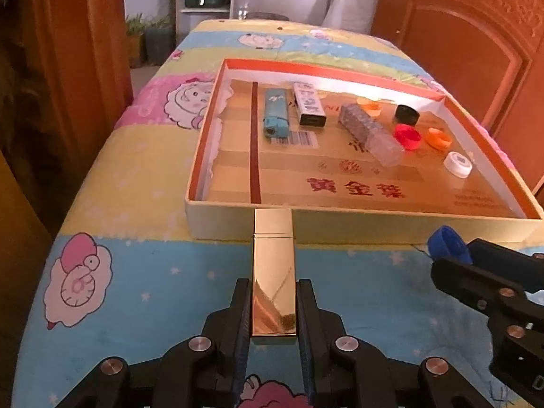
The width of the gold lighter at <274, 288> is 17 millimetres.
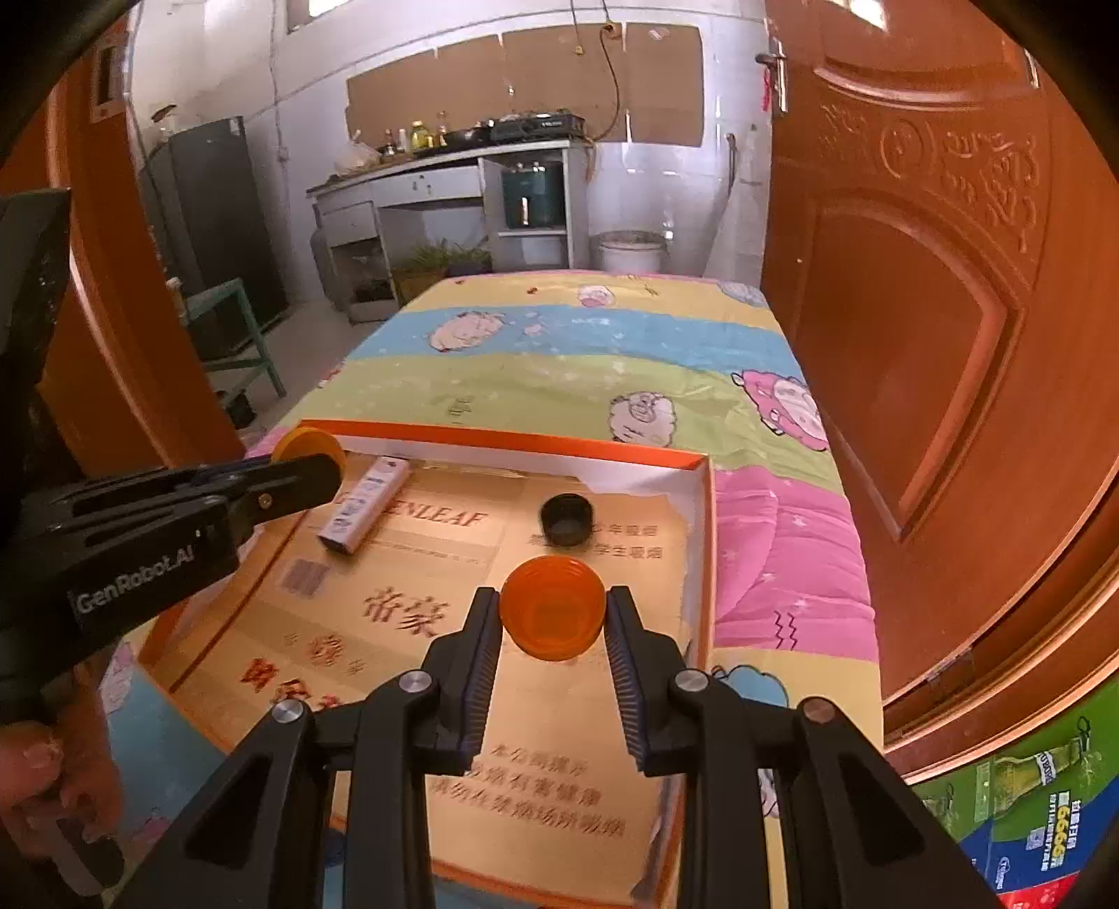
The width of the black cap at <565, 516> is 29 millimetres.
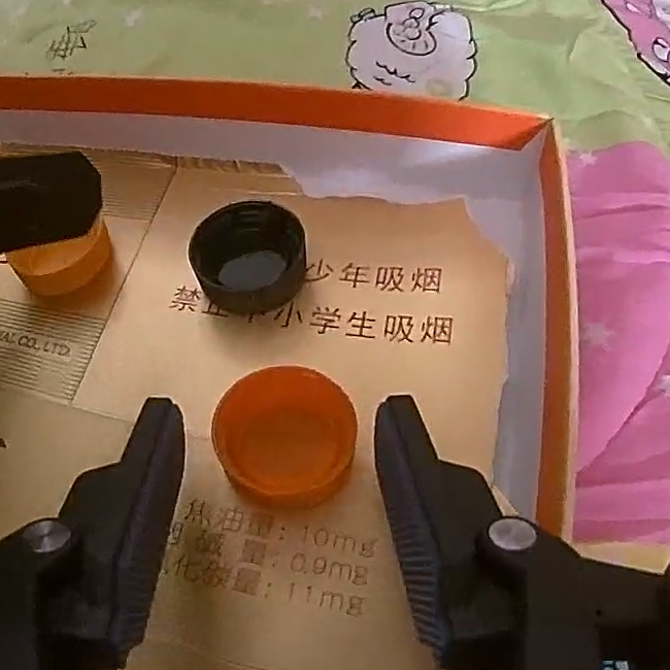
The width of the orange cap at <281, 431> is 31 millimetres.
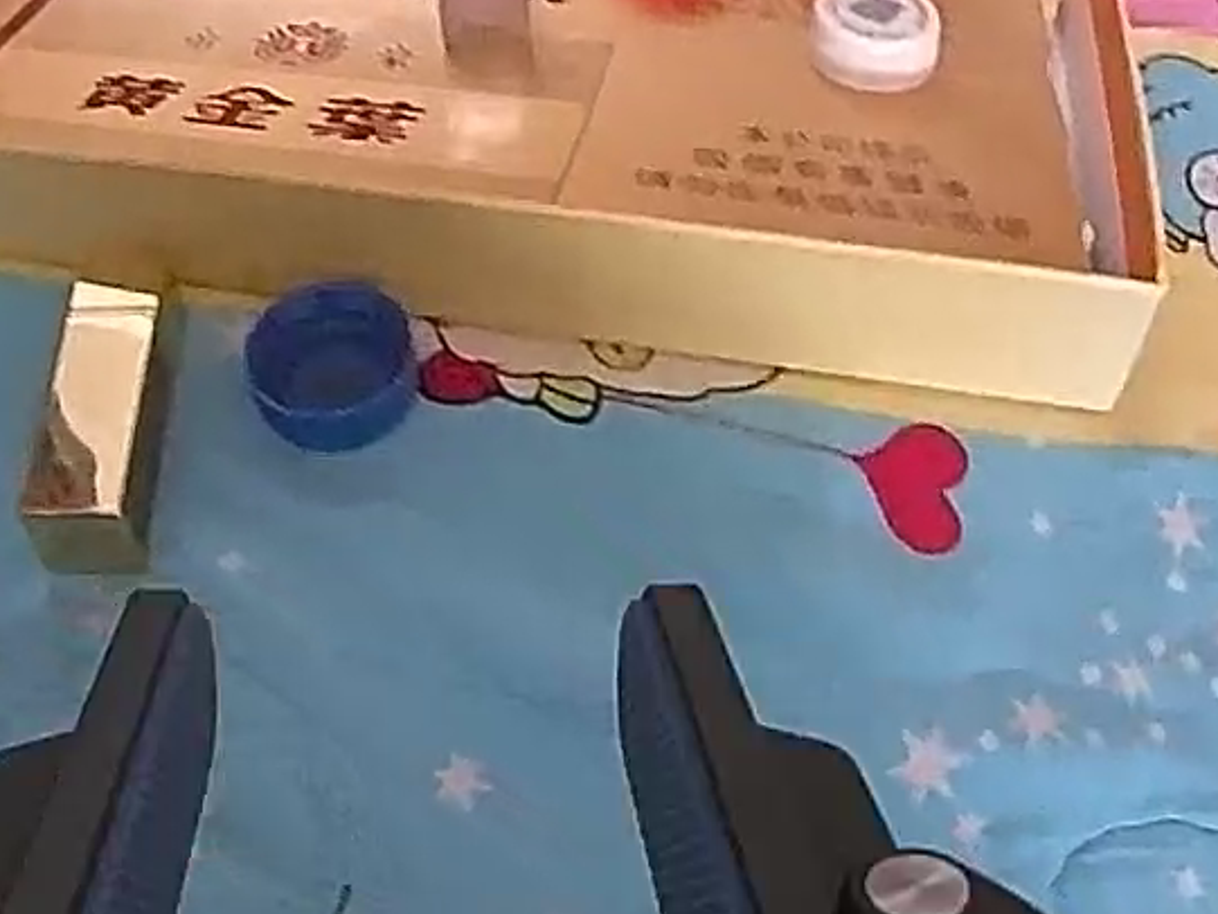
The width of the blue cap at <334, 347> is 30 millimetres.
